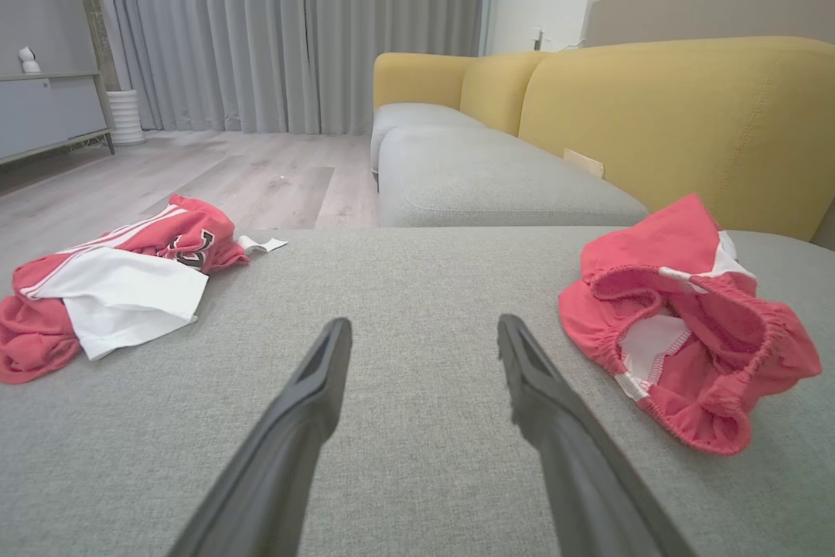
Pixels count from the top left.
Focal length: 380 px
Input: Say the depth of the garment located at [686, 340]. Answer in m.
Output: 0.252 m
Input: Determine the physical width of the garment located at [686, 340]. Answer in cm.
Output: 11.6 cm
